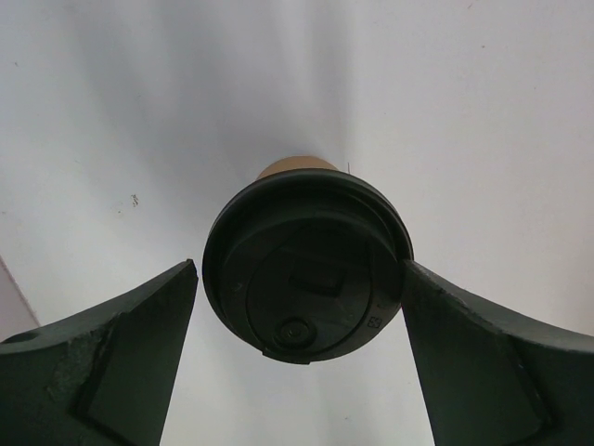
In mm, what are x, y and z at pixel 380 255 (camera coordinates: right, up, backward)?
(29, -11, -131)

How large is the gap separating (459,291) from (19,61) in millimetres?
251

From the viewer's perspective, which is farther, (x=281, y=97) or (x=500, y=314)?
(x=281, y=97)

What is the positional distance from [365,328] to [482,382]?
0.218 ft

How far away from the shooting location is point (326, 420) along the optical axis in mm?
340

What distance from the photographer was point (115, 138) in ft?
0.725

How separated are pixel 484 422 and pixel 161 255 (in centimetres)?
22.5

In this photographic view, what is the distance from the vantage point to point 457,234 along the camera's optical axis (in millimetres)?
259

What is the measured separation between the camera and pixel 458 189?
243mm

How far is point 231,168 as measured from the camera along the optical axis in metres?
0.232

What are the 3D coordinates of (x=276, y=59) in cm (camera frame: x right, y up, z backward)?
(-1.4, 9.5, -20.5)

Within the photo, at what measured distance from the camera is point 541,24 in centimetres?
20.2

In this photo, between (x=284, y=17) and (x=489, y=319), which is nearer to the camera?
(x=489, y=319)

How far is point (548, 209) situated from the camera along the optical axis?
0.252m

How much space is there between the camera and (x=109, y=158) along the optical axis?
0.226 metres

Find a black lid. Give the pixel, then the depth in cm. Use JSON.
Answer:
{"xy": [306, 269], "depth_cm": 13.2}

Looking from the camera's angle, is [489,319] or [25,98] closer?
[489,319]

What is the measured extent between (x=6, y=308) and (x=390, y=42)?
0.321 m
